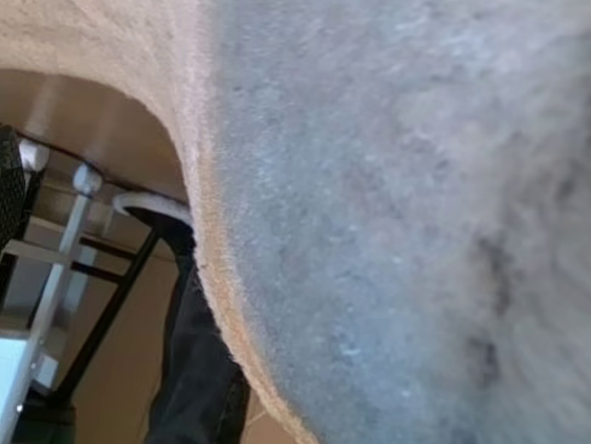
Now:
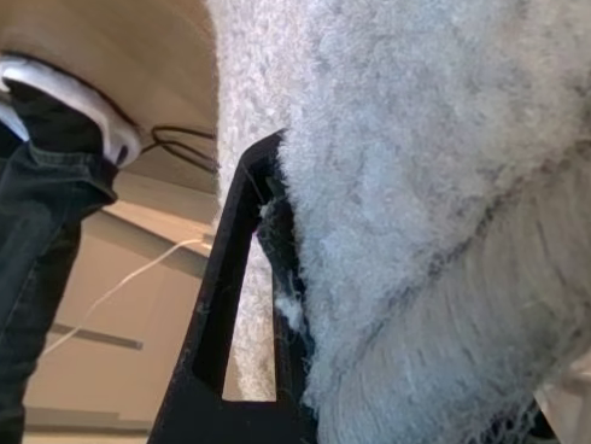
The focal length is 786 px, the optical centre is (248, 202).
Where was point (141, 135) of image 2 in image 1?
hidden
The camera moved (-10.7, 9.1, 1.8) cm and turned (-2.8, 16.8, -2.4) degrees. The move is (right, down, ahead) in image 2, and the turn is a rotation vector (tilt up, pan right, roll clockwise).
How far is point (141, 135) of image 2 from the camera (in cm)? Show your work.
In image 1: hidden, so can't triangulate
Depth ≈ 115.3 cm
